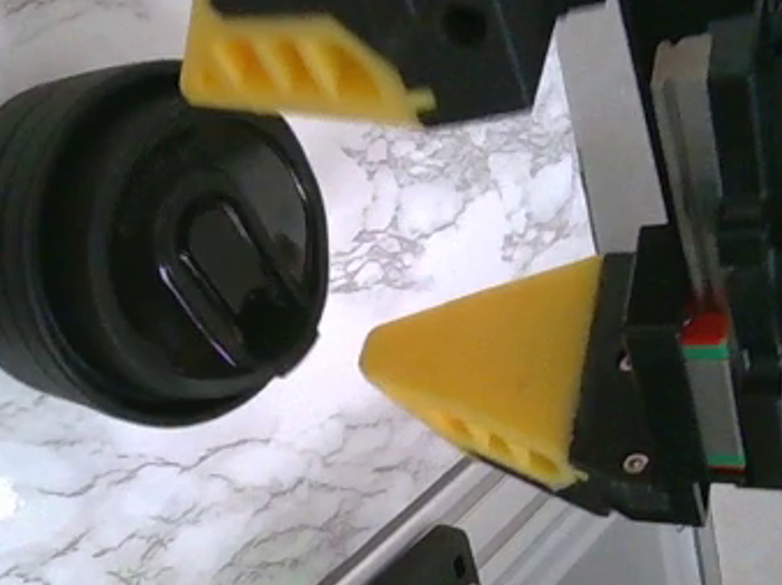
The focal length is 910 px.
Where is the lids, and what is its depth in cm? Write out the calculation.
Pixel: (137, 243)
Edge pixels: (109, 68), (160, 427)
Span in the image = √((160 − 109)² + (427 − 68)²) = 363 px
Actual span ≈ 8.3 cm
Depth = focal length × actual span ÷ span in the image = 910 × 8.3 ÷ 363 = 20.8 cm
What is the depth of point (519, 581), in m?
0.417
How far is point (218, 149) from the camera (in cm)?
21.0
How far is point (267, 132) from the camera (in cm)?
22.0
